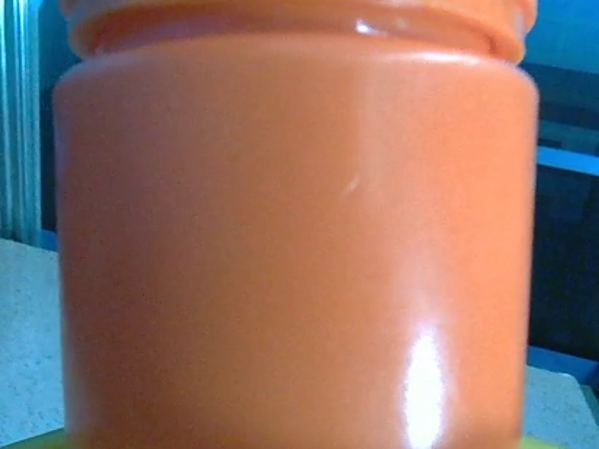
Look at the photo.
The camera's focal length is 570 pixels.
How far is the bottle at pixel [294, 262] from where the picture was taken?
4.8 centimeters.

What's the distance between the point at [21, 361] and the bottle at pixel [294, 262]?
49.8 centimeters.

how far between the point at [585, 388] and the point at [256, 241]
65.0 centimeters.

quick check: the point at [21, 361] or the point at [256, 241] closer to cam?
The point at [256, 241].

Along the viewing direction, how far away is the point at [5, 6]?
61.6 centimeters.

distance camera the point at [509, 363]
5.8 centimeters.

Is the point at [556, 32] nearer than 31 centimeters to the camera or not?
No.

